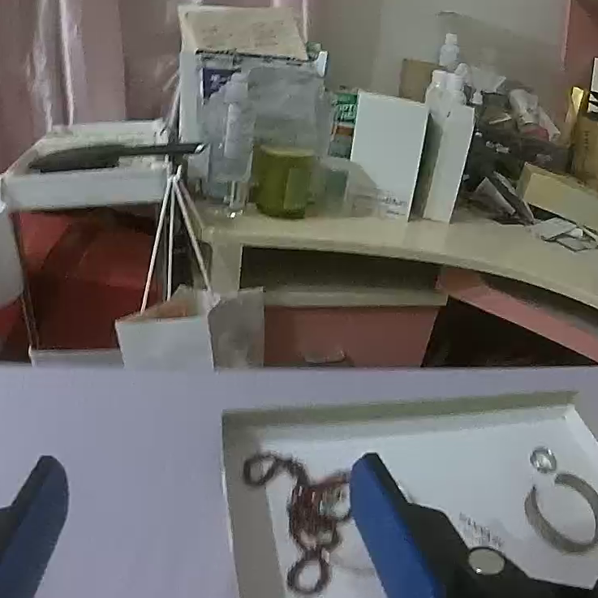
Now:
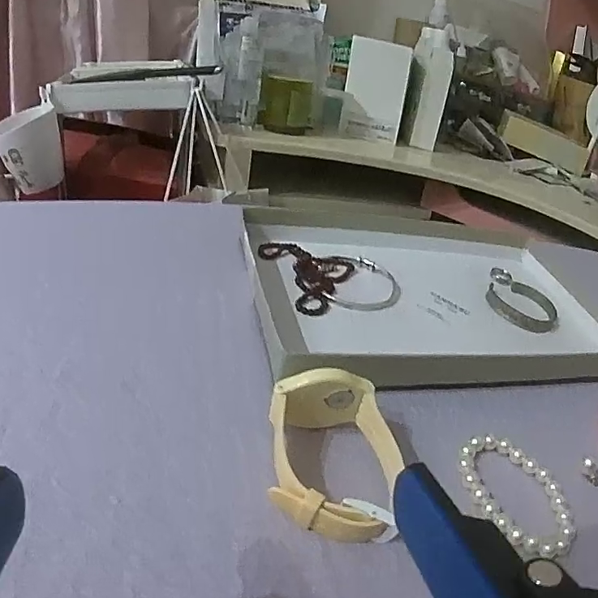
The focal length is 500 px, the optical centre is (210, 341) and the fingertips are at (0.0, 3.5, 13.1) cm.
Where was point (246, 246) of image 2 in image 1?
[225, 470]
